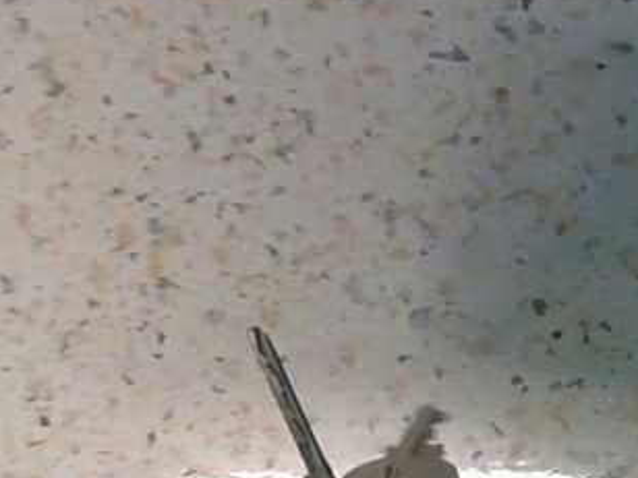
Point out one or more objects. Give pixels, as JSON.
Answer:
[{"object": "thin key", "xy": [297, 421]}]

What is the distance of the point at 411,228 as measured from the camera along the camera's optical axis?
11.9 cm

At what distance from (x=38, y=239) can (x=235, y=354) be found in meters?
0.04

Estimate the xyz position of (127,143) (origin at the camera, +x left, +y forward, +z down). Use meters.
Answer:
(0.031, 0.133, -0.015)

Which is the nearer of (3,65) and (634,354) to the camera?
(634,354)

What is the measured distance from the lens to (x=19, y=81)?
138 mm

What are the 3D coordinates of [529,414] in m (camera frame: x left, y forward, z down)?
(-0.031, 0.117, 0.026)

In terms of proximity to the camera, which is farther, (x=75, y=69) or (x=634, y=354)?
(x=75, y=69)

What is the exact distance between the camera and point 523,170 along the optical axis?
0.11 meters

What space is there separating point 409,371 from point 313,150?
36 millimetres

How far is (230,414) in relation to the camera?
13.5 centimetres

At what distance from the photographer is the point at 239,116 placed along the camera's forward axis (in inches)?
4.95

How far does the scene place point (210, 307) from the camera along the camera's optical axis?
133 millimetres

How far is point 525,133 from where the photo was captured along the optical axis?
112 mm

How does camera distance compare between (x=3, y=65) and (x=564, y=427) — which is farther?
(x=3, y=65)

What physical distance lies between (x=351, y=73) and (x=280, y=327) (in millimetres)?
41

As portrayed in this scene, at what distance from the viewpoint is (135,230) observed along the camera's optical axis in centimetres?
13.5

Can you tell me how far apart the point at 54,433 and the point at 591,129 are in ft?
0.35
